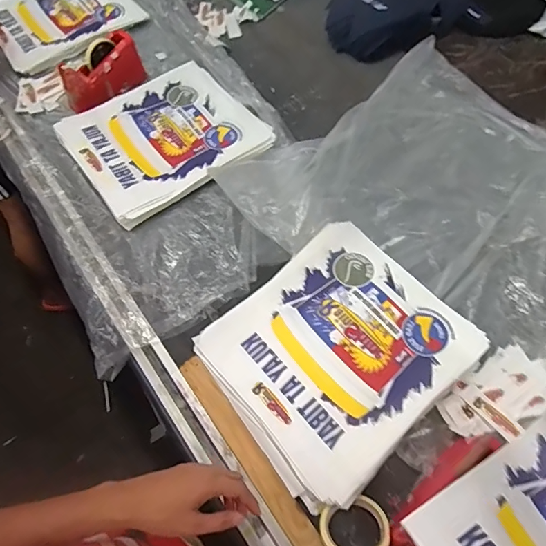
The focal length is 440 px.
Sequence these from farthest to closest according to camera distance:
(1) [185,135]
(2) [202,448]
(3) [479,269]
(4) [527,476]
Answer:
(1) [185,135]
(3) [479,269]
(2) [202,448]
(4) [527,476]

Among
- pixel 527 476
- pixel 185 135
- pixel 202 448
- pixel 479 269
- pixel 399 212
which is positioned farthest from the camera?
pixel 185 135

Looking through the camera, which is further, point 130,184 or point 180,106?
point 180,106

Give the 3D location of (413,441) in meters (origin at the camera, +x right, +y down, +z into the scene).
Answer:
(0.222, 0.265, 0.694)

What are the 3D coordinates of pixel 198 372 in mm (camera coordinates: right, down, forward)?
(-123, 164, 729)

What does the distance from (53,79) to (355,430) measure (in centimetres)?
111.8

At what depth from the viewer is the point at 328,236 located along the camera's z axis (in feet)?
2.81

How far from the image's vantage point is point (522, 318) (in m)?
0.79

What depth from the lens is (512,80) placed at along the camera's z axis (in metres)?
1.13

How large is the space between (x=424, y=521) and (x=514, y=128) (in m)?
0.89

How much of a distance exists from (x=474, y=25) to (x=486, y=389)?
3.396 ft

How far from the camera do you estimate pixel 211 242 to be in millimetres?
889

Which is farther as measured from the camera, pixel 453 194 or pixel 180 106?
pixel 180 106

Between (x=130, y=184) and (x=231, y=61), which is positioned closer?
(x=130, y=184)

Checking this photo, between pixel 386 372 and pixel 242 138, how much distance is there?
1.974 ft

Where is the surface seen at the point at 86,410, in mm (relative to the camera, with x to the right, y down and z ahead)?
(-655, 483, 1542)

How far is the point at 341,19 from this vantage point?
3.718 ft

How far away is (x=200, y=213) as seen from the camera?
36.59 inches

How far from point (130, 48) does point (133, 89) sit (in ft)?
0.30

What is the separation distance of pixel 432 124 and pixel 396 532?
2.776ft

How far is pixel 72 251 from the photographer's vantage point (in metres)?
0.85

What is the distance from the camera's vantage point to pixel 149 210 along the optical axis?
3.008ft

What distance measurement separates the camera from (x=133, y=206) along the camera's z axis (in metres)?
0.90
